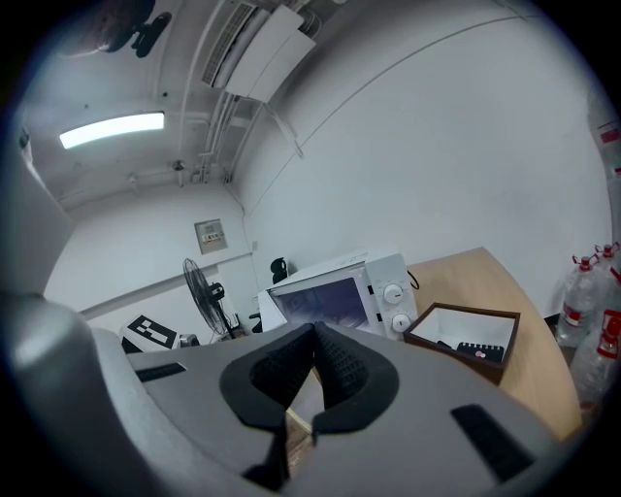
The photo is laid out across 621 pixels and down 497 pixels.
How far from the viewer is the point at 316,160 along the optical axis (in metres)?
1.36

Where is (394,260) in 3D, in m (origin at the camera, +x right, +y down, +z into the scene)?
(0.174, 0.024, 0.292)

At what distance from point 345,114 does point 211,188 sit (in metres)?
2.78

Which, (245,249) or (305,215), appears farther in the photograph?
(245,249)

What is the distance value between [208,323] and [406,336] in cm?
181.6

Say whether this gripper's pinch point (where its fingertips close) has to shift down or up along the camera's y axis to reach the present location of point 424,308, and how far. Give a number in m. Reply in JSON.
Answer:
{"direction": "down", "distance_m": 0.156}

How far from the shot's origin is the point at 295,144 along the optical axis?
1472 millimetres

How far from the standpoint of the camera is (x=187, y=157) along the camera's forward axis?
5.904ft

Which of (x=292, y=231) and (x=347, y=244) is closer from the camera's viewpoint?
(x=347, y=244)

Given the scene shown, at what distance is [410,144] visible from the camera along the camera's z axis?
0.79 m

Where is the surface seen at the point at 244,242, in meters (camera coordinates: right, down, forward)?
(-1.364, -0.139, 2.745)

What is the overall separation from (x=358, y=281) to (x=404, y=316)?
0.14 metres

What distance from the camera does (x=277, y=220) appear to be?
2067 mm

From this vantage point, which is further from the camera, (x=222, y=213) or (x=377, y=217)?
(x=222, y=213)

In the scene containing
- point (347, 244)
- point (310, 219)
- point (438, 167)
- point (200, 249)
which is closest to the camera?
point (438, 167)

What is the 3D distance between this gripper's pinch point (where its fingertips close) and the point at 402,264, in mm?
267

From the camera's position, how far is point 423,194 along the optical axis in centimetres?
83.6

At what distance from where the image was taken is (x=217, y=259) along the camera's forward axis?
236.1cm

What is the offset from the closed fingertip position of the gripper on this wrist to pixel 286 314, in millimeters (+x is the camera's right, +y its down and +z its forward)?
(-97, 205, 439)

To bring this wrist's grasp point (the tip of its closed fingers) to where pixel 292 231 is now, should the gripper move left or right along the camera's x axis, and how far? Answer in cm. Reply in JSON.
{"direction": "left", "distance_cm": 26.1}

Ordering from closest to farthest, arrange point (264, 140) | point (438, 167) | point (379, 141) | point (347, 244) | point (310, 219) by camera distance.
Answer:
point (438, 167)
point (379, 141)
point (347, 244)
point (310, 219)
point (264, 140)

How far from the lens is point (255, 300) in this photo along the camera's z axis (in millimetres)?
2637

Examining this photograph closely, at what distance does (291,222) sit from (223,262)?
1.56m

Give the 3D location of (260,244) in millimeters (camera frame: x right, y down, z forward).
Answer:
(-943, -91, 2547)

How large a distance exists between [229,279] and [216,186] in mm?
1890

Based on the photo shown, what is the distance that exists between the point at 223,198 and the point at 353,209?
2.68 meters

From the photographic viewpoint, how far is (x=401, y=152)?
2.797ft
